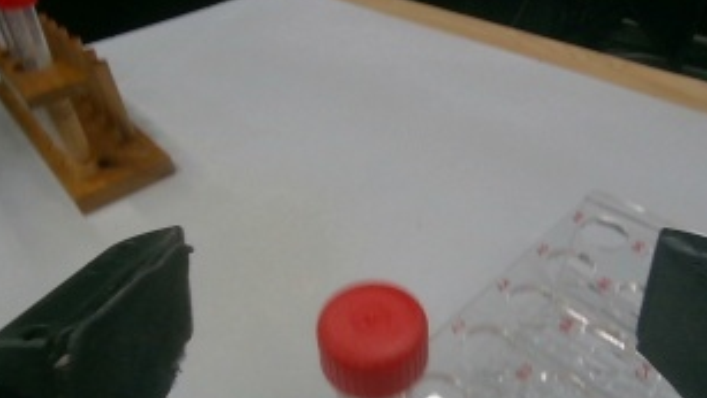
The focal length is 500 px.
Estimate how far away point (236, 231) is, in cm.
30.7
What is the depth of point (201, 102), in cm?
43.7
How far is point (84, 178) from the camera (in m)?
0.330
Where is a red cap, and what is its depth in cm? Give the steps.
Location: (371, 325)
Edges: (318, 341), (427, 341)
Span in the image = 427 - 318 = 109 px
Actual span: about 2.0 cm
Distance from the camera = focal length * actual span / span in the image = 500 * 2.0 / 109 = 9.2 cm
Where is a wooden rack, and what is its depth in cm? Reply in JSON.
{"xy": [104, 159], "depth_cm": 34.7}
